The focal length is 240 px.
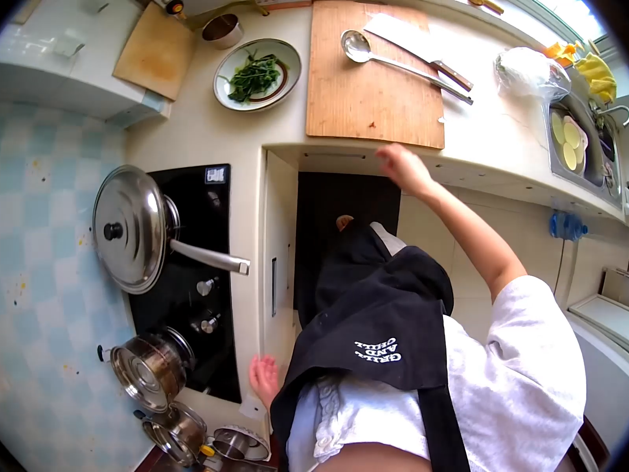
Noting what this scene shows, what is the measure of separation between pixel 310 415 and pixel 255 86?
2.190 feet

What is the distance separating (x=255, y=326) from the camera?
625 millimetres

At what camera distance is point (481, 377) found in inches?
4.73

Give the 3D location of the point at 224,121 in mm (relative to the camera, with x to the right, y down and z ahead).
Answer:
(-238, -313, 570)

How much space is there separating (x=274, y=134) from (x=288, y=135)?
3.5 cm

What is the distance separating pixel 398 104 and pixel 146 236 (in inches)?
26.85

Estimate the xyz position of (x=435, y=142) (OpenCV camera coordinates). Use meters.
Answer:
(0.297, -0.231, 0.507)

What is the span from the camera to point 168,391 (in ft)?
1.581

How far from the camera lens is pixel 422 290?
41.2cm

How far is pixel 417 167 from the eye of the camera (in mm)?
400

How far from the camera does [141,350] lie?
0.495 meters

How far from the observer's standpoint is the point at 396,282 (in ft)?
1.389

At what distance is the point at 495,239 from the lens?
30.2 cm

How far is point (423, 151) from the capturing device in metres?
0.537

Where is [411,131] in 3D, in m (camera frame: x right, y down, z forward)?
(0.235, -0.252, 0.510)

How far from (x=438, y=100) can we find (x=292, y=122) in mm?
381
